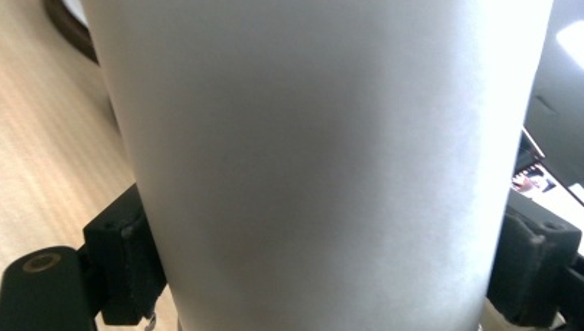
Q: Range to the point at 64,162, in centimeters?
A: 17.1
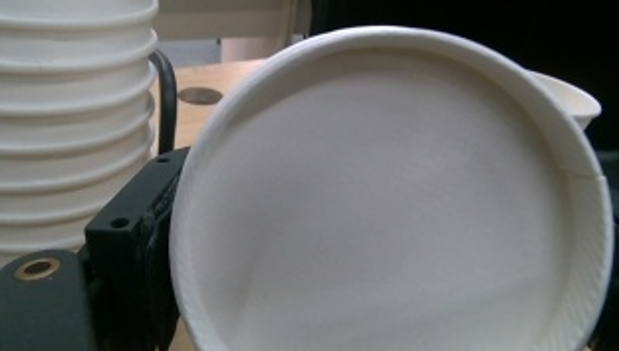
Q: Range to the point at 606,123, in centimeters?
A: 106.3
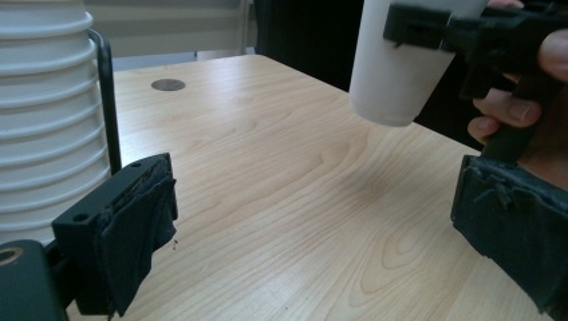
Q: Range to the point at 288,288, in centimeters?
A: 19.2
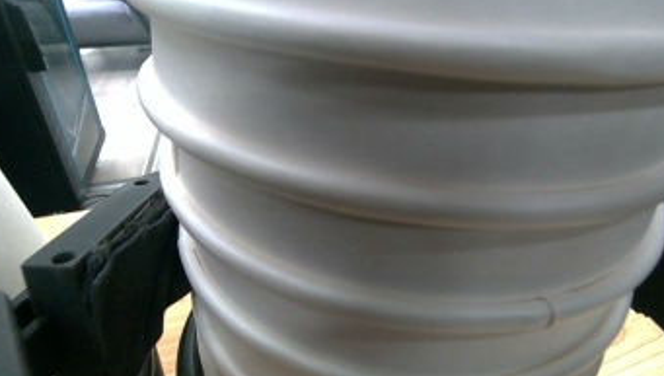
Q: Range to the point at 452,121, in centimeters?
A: 3.8
